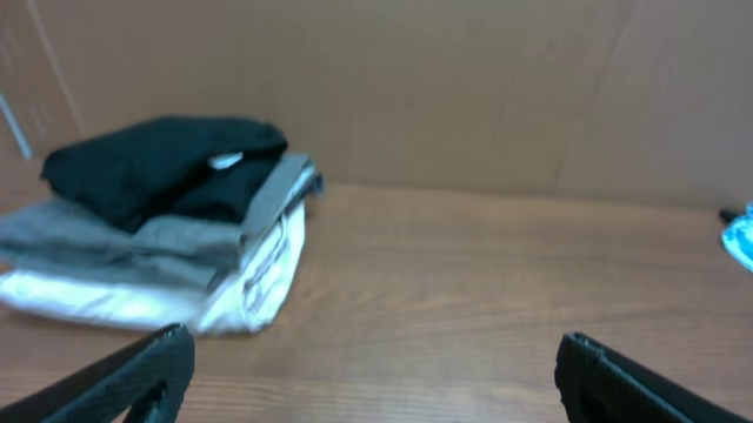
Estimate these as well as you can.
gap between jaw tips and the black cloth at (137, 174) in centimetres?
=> Roughly 35.7 cm.
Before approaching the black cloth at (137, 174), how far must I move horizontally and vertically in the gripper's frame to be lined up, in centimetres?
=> 22.9 cm left, 5.4 cm down.
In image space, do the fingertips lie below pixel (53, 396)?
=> No.
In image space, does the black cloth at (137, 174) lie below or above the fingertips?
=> Above.
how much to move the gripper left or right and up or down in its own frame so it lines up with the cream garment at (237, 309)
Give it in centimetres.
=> 14.4 cm left, 18.8 cm down.
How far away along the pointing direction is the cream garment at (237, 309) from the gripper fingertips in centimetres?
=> Roughly 23.4 cm.
